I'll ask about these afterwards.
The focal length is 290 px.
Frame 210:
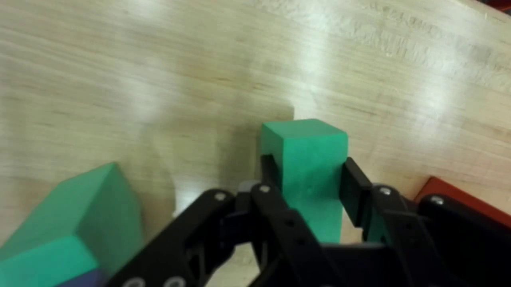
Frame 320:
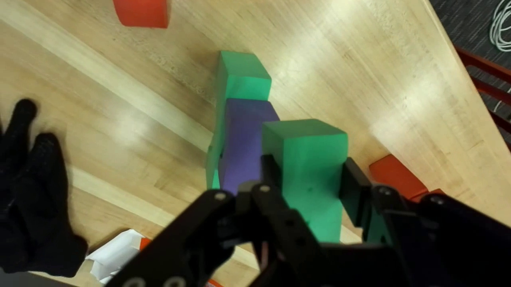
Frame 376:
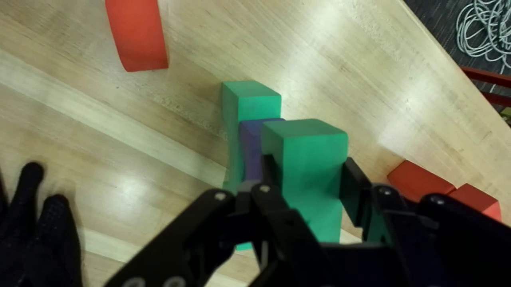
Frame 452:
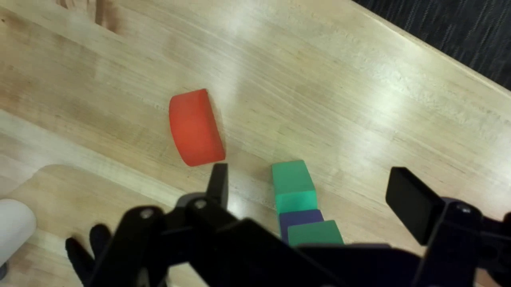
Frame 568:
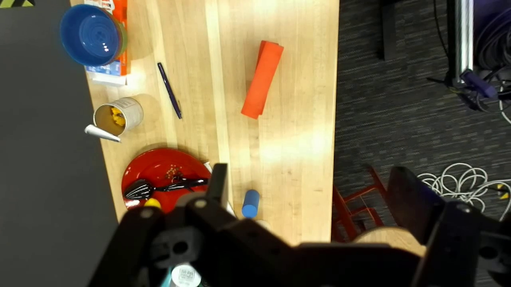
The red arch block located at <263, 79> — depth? 58.1 cm
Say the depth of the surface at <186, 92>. 70.7 cm
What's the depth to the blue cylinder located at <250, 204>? 70.8 cm
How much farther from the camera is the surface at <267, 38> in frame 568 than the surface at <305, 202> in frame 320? 49.8 cm
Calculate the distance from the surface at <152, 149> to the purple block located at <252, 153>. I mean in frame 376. 14.5 cm
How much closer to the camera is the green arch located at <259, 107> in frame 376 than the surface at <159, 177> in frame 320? 12.8 cm
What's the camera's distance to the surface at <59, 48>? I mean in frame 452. 30.4 cm
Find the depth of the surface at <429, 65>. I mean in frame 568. 159.8 cm
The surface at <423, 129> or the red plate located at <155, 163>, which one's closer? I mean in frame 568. The red plate located at <155, 163>
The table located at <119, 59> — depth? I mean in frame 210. 16.7 cm
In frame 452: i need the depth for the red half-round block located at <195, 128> 28.2 cm
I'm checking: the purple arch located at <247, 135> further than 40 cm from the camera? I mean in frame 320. No
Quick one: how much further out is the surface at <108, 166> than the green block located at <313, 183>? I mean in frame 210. 3.0 cm
